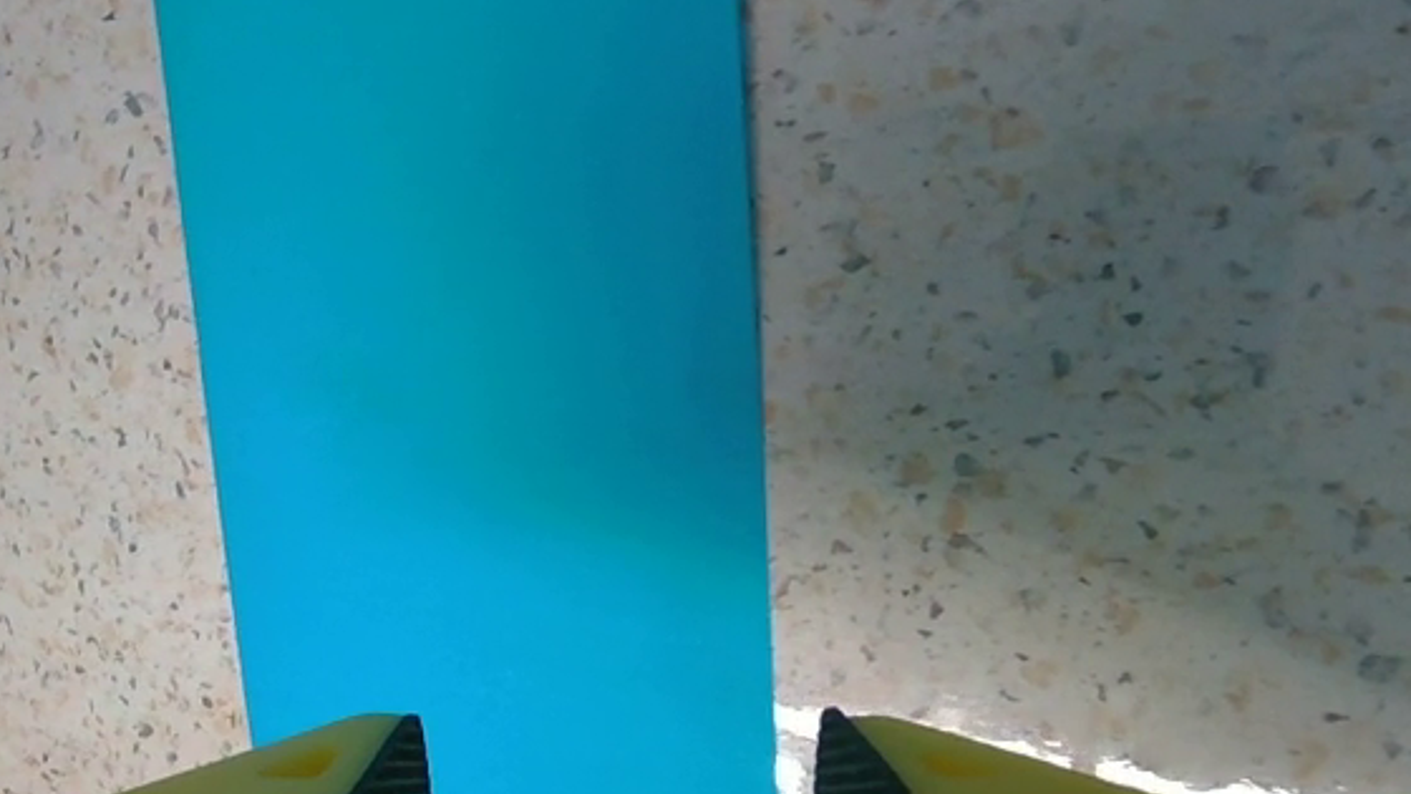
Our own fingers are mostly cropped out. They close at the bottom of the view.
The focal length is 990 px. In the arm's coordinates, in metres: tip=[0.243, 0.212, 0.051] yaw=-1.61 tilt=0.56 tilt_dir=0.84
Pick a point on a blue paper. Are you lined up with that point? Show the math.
Blue paper: pixel (449, 3)
Spot straight below the gripper: (765, 622)
Gap right in the image ≈ -0.046 m
Gap up in the image ≈ 0.086 m
Image right, in the arm's axes = (cos(yaw), sin(yaw)) = (cos(-1.61), sin(-1.61)) = (-0.039, -0.999)
Image up, in the arm's axes = (-sin(yaw), cos(yaw)) = (0.999, -0.039)
Move = gap right · image right + gap up · image up = -0.046 · (-0.039, -0.999) + 0.086 · (0.999, -0.039) = (0.088, 0.043) m
New position = tip + move = (0.243, 0.212) + (0.088, 0.043) = (0.331, 0.255) m
Length of the move = √(0.088² + 0.043²) = 0.098 m
Lined up (within 0.02 m)? 0.098 ≥ 0.02, so no
